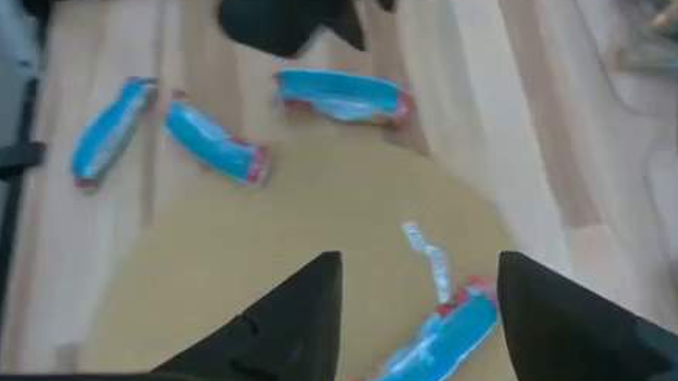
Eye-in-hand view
Q: Relative to the camera, is the point at (279,52) nearer than the torn white scrap near (434,266)?
1: No 2: Yes
A: 2: Yes
Q: Need depth of the point at (618,164) from the camera.
1: 19.2cm 2: 40.1cm 3: 58.0cm 4: 27.8cm
A: 2: 40.1cm
Q: The torn white scrap near (434,266) is how far from the point at (115,20)?
1: 99.4cm 2: 217.8cm 3: 45.3cm
A: 3: 45.3cm
Q: Compute the depth of the point at (48,14) in camera coordinates.
1: 134.5cm 2: 12.8cm 3: 61.4cm 4: 28.0cm
A: 3: 61.4cm
Q: distance camera the point at (573,307)
1: 4.6cm 2: 7.6cm
A: 2: 7.6cm
Q: Depth reading at the point at (115,20)?
1: 58.6cm 2: 32.5cm 3: 105.5cm
A: 1: 58.6cm
